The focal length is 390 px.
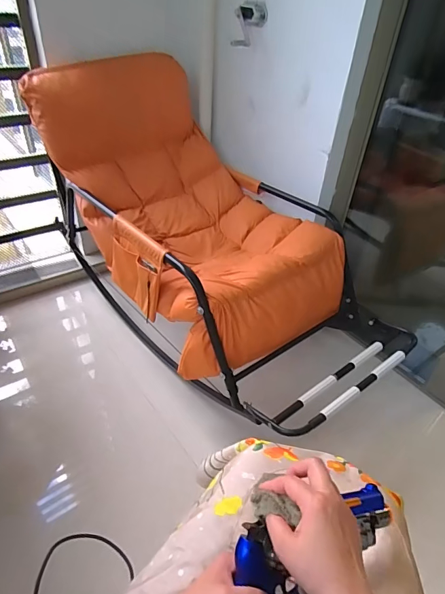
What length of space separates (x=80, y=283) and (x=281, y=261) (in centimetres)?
103.2

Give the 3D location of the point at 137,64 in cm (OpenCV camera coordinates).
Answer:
(-28.8, -79.1, 137.1)

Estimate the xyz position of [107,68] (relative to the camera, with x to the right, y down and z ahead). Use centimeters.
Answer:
(-37.9, -74.9, 132.7)

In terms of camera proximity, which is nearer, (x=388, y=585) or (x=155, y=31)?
(x=388, y=585)

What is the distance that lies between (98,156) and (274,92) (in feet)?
2.065

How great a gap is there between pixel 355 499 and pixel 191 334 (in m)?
0.641

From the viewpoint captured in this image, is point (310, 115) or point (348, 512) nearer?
point (348, 512)

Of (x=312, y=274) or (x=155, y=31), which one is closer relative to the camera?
(x=312, y=274)

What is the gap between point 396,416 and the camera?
1.260 metres

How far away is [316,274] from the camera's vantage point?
1.170 m

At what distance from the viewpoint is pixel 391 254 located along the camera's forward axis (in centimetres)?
148.8

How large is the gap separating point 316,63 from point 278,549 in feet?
4.159

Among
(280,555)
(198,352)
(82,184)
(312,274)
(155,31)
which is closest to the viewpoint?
(280,555)

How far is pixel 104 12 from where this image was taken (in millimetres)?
1361

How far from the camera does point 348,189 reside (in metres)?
1.322

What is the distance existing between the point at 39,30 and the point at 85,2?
17.8 cm

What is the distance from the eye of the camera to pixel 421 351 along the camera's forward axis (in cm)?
144.7

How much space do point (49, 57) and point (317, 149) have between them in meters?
0.934

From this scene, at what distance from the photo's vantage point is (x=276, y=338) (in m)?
1.129

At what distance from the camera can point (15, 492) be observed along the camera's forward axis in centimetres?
144.4

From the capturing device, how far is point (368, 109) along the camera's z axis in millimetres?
1181

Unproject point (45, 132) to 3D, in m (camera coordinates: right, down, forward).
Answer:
(-0.544, -0.505, 1.238)

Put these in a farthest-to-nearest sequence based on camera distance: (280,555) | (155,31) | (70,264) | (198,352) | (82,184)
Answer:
(70,264)
(155,31)
(82,184)
(198,352)
(280,555)
